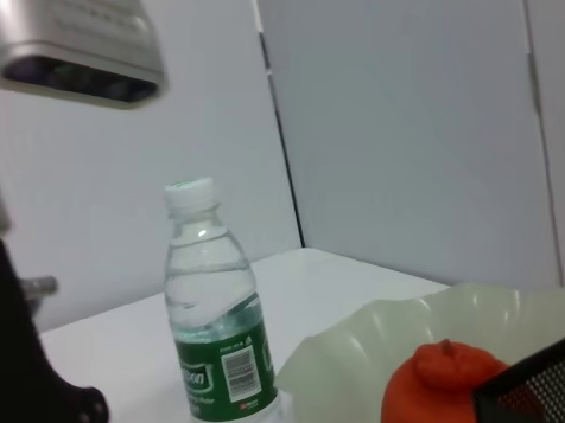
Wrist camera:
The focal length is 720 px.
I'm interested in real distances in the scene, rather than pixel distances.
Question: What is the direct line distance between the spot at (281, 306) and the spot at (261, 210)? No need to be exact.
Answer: About 8in.

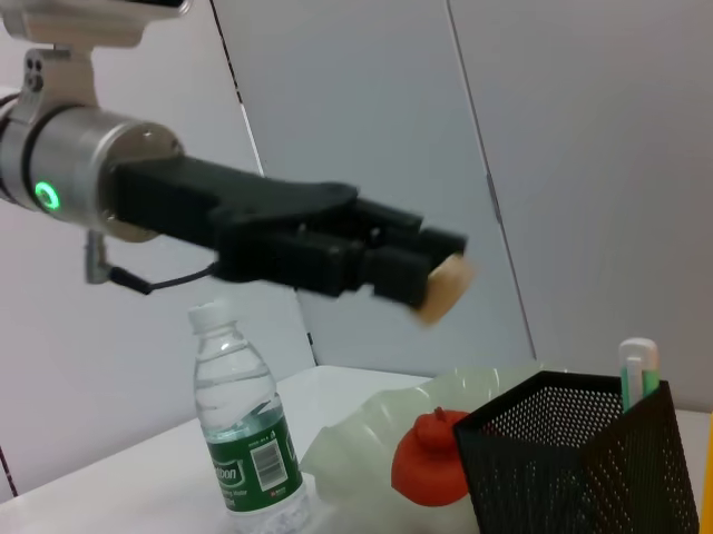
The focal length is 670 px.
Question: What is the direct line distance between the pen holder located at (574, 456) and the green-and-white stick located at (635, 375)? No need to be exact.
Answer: About 2in.

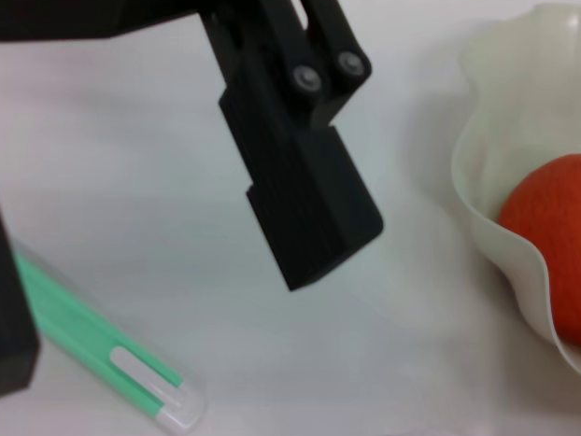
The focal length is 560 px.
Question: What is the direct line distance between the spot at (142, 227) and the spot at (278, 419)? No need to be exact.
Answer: About 4in.

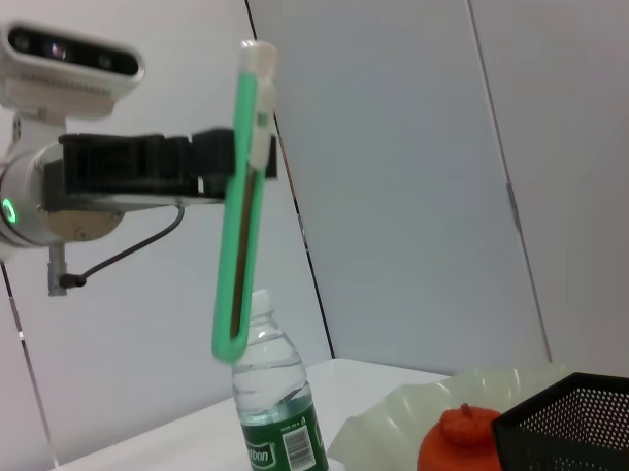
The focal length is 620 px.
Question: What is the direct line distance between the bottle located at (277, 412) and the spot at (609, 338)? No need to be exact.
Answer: About 12in.

